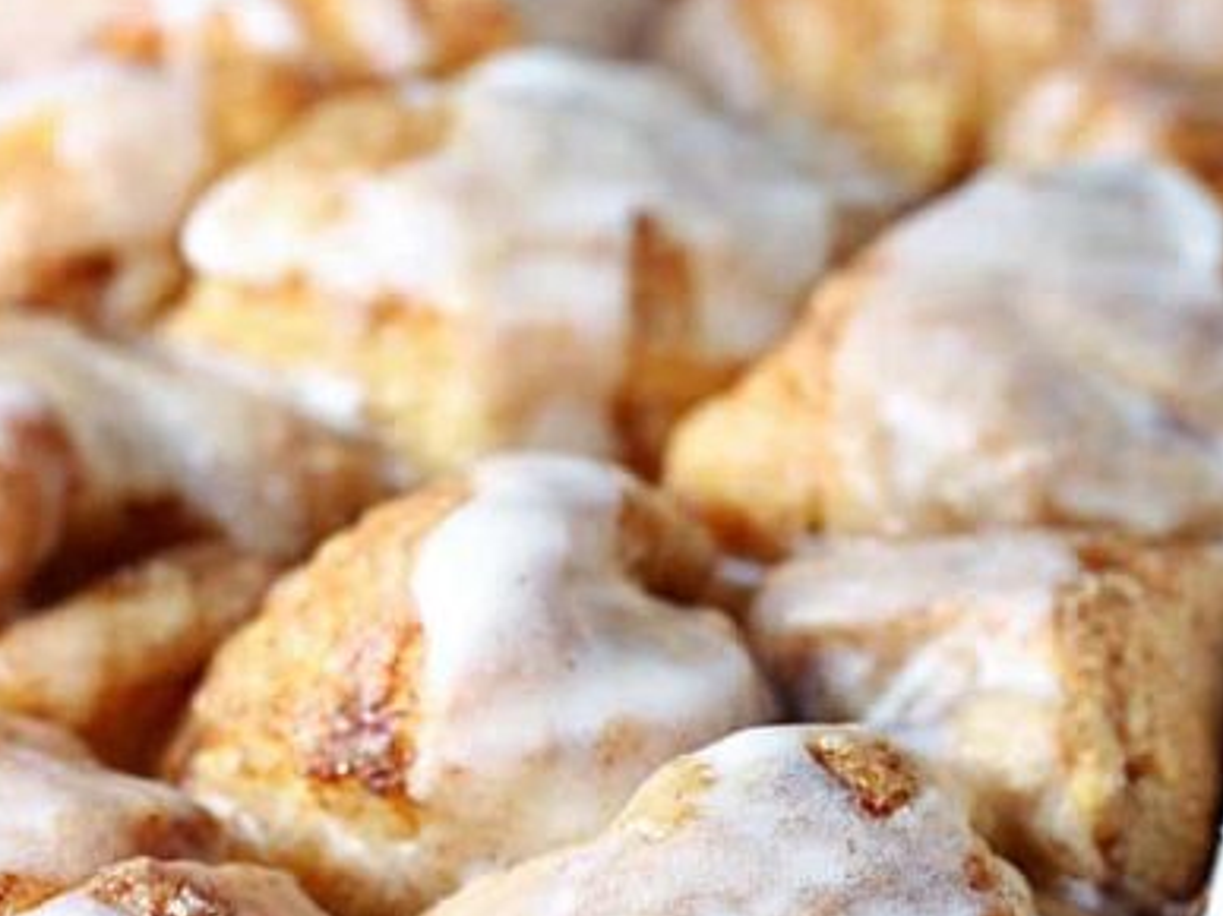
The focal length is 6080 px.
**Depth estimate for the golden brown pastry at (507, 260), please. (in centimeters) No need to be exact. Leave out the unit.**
53

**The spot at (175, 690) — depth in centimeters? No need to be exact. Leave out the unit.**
51

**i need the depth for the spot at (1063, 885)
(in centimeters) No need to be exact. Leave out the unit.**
48

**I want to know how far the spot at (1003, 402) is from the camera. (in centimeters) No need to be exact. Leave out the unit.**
51

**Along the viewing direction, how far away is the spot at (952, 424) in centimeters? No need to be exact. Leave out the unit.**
51

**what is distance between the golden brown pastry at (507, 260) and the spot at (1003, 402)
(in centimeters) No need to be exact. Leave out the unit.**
5

